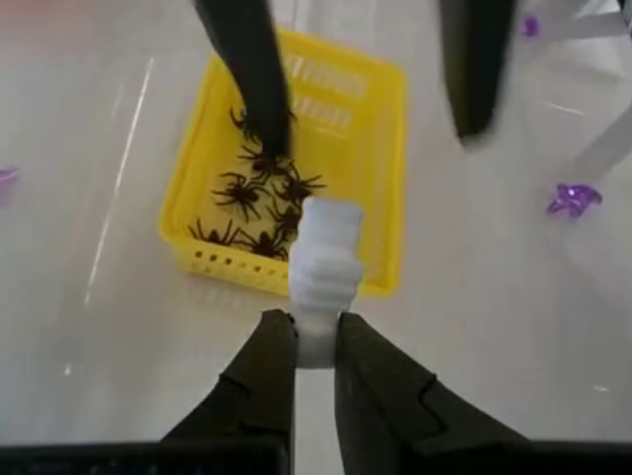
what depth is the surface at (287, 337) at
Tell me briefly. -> The distance from the camera to the surface at (287, 337) is 3.6 in.
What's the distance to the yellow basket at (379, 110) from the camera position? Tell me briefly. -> The yellow basket at (379, 110) is at a depth of 12.6 in.
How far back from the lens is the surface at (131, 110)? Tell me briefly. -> The z-distance from the camera to the surface at (131, 110) is 12.1 in.
